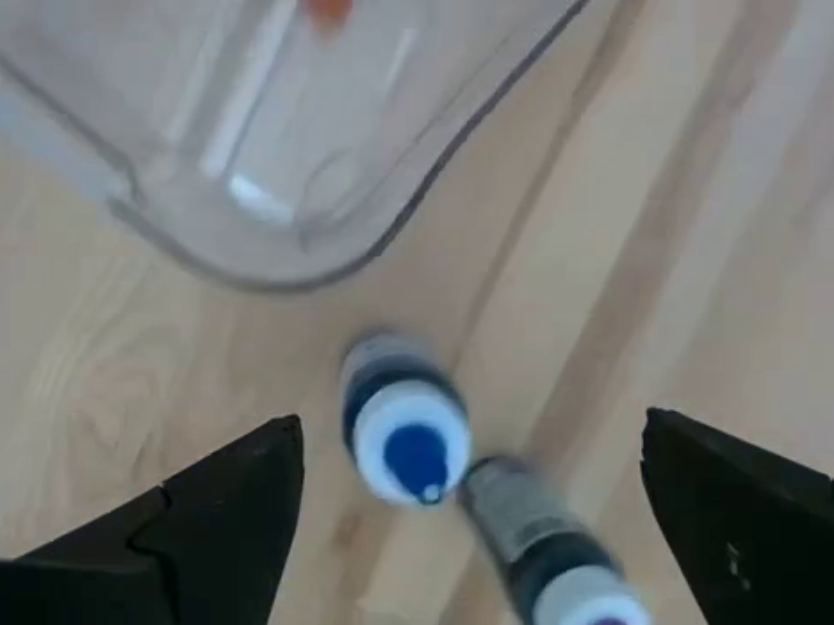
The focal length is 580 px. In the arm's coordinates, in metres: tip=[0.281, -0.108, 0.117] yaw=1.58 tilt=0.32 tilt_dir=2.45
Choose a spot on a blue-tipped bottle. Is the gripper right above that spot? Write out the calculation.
Blue-tipped bottle: pixel (403, 408)
Going straight down, the gripper lands at: (423, 386)
Offset right in the image ≈ -0.006 m
Offset up in the image ≈ -0.004 m
Image right, in the arm's axes = (cos(yaw), sin(yaw)) = (cos(1.58), sin(1.58)) = (-0.009, 1.000)
Image up, in the arm's axes = (-sin(yaw), cos(yaw)) = (-1.000, -0.009)
Move = offset right * image right + offset up * image up = -0.006 * (-0.009, 1.000) + (-0.004) * (-1.000, -0.009) = (0.004, -0.006) m
New position = tip + move = (0.281, -0.108) + (0.004, -0.006) = (0.285, -0.114) m
Length of the move = sqrt(0.004^2 + (-0.006)^2) = 0.007 m
Lined up (within 0.02 m)? 0.007 < 0.02, so yes
